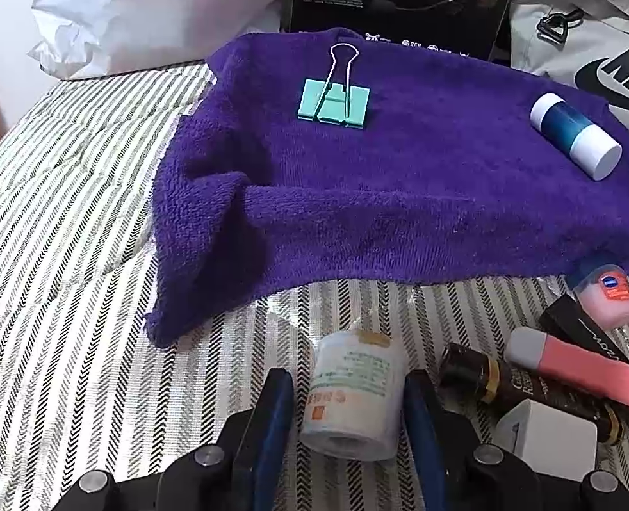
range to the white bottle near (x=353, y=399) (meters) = 0.093
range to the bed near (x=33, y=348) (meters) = 0.123
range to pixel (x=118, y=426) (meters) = 0.109
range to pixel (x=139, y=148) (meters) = 0.215
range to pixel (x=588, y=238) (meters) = 0.149
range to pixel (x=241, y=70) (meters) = 0.223
